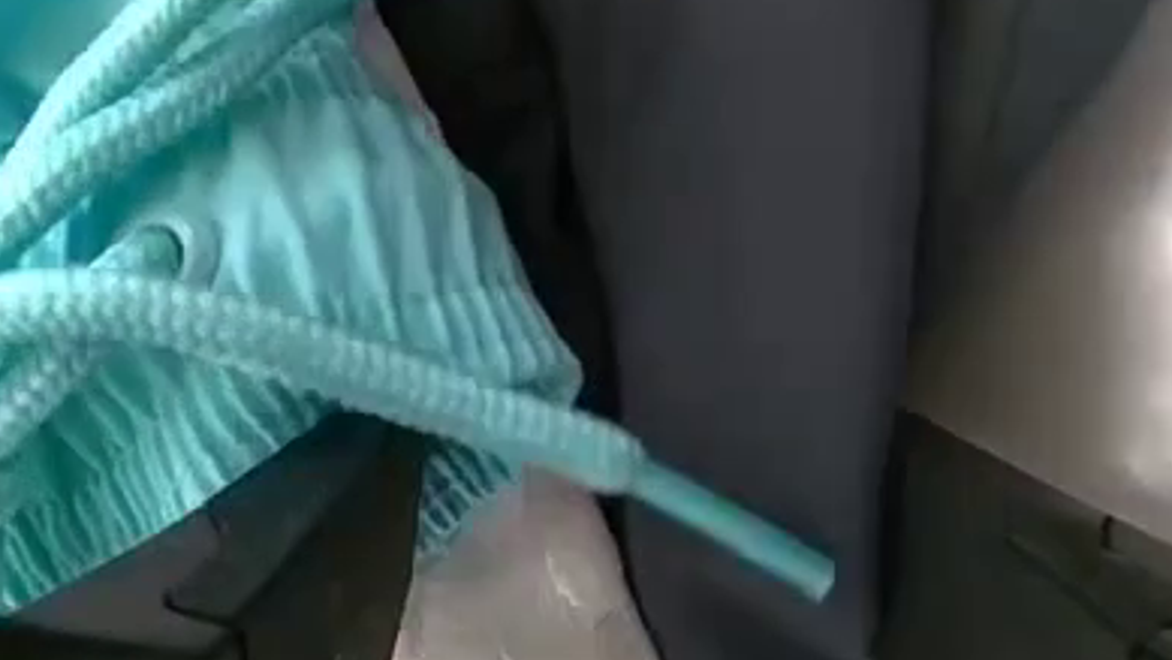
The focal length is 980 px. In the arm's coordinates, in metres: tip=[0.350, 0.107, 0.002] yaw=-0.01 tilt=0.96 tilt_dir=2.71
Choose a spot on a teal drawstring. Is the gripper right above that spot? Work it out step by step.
Teal drawstring: at (164, 287)
Spot straight below the gripper: (623, 427)
Gap right in the picture ≈ -0.006 m
Gap up in the picture ≈ 0.017 m
Picture right, in the arm's axes = (cos(yaw), sin(yaw)) = (cos(-0.01), sin(-0.01)) = (1.000, -0.010)
Picture up, in the arm's axes = (-sin(yaw), cos(yaw)) = (0.010, 1.000)
Move = gap right × picture right + gap up × picture up = -0.006 × (1.000, -0.010) + 0.017 × (0.010, 1.000) = (-0.006, 0.017) m
Goal = tip + move = (0.350, 0.107) + (-0.006, 0.017) = (0.344, 0.124) m
Distance to move = √((-0.006)² + 0.017²) = 0.018 m
Lined up (within 0.02 m)? 0.018 < 0.02, so yes
